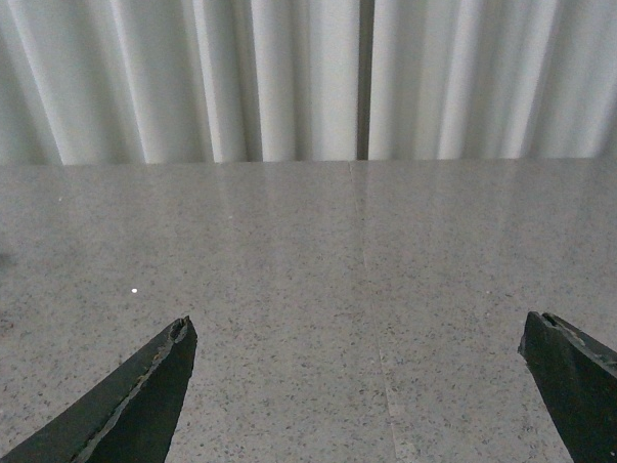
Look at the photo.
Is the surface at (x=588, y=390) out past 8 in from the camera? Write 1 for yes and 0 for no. 0
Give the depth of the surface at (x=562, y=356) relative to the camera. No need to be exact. 0.09 m.
